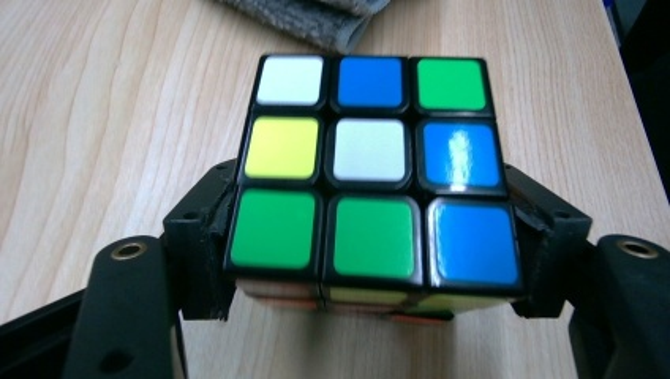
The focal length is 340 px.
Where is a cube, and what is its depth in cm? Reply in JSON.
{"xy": [372, 158], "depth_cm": 7.4}
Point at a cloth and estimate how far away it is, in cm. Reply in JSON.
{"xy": [316, 16], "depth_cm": 14.4}
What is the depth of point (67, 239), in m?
0.126
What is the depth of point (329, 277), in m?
0.063
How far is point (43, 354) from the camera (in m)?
0.060
